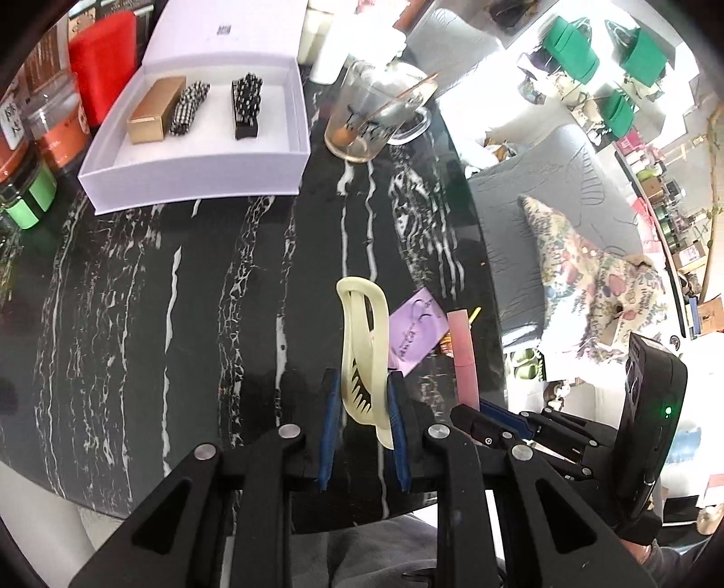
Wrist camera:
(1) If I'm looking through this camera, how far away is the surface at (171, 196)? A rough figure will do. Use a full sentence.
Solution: By my estimate, the surface at (171, 196) is 20 cm from the camera.
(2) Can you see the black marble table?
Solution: Yes.
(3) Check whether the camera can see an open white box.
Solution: Yes.
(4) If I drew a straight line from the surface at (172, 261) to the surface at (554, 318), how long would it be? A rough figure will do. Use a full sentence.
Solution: Taking depth into account, the surface at (172, 261) and the surface at (554, 318) are 49 cm apart.
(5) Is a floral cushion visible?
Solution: Yes.
